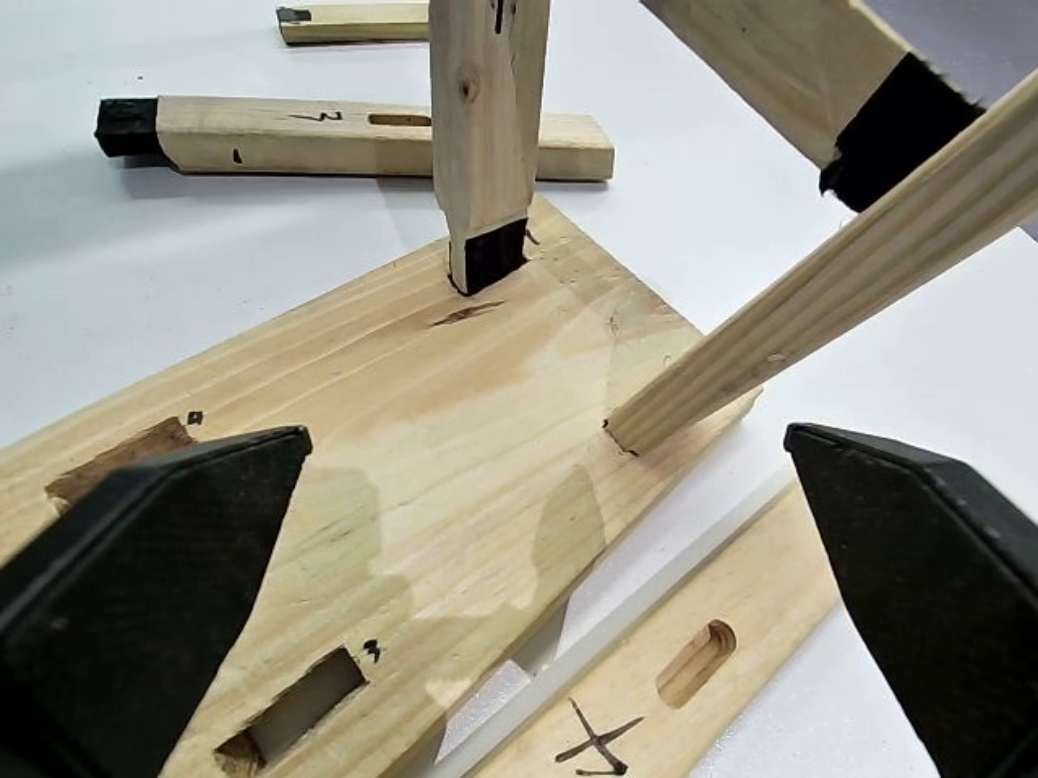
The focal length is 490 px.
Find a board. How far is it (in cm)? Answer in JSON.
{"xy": [466, 485], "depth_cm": 16.5}
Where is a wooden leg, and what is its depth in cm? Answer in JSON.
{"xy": [488, 41], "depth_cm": 15.0}
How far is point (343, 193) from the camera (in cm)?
25.5
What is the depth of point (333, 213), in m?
0.247
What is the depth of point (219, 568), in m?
0.074
